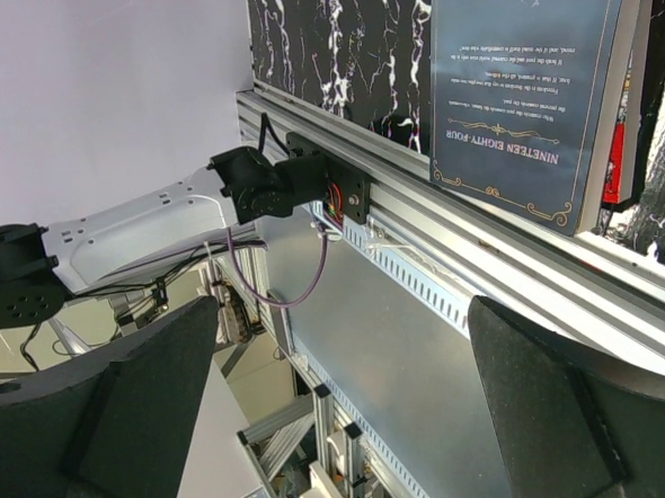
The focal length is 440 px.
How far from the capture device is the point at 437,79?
0.344 m

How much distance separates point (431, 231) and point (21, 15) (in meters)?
0.610

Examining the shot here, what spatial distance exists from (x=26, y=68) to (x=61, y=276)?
0.366m

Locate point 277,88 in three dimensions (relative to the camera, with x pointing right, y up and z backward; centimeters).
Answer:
(-8.1, 24.0, -65.7)

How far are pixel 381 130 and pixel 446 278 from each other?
175 millimetres

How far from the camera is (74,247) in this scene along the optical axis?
451 millimetres

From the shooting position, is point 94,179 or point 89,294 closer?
point 94,179

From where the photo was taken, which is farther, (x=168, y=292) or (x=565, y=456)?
(x=168, y=292)

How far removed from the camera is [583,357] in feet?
0.285

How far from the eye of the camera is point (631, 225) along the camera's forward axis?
0.283 meters

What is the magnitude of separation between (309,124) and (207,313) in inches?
20.45

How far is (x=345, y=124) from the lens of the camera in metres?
0.536

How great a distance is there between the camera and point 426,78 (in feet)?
1.310

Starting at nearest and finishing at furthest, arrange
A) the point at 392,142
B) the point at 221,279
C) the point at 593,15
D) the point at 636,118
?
the point at 593,15, the point at 636,118, the point at 392,142, the point at 221,279

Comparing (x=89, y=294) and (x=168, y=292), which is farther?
(x=168, y=292)

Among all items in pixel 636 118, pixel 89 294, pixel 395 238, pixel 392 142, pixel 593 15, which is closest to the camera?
pixel 593 15

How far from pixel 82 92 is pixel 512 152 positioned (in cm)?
64.8

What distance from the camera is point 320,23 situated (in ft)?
1.686

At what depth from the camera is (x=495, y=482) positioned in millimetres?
498

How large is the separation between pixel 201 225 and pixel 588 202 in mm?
394

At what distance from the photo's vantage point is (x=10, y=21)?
1.944 feet

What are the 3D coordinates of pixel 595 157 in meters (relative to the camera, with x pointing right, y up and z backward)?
(0.158, 0.055, -0.258)

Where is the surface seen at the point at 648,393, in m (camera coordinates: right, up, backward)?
(0.047, -0.021, -0.063)
